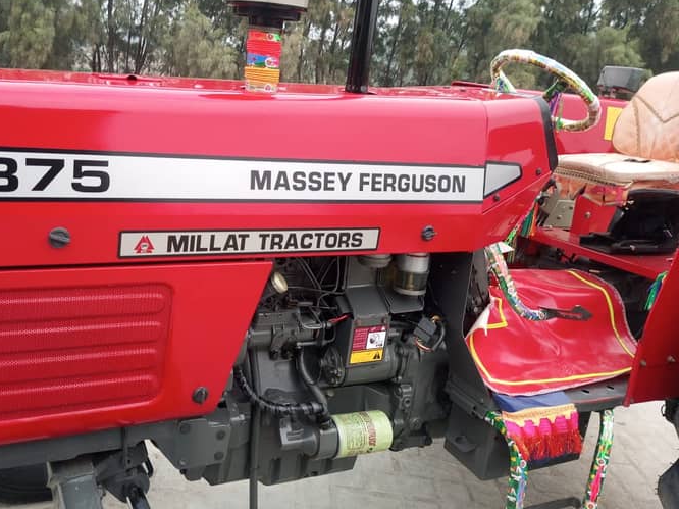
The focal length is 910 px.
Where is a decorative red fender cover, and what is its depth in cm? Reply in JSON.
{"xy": [553, 339], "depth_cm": 244.6}
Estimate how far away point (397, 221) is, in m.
2.002
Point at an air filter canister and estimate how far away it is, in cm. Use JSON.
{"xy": [363, 433], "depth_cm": 218.3}
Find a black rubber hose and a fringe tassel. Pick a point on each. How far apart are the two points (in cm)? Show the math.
Black rubber hose: at (274, 405), depth: about 208.7 cm
Fringe tassel: at (545, 437), depth: about 219.8 cm
Difference in the image plane: about 66.0 cm
Depth difference = 219.8 - 208.7 = 11.1 cm
Straight-line distance = sqrt(difference in the image plane^2 + depth difference^2) = sqrt(66.0^2 + 11.1^2) = 66.9 cm
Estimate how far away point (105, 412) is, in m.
1.886
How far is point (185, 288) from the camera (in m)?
1.862
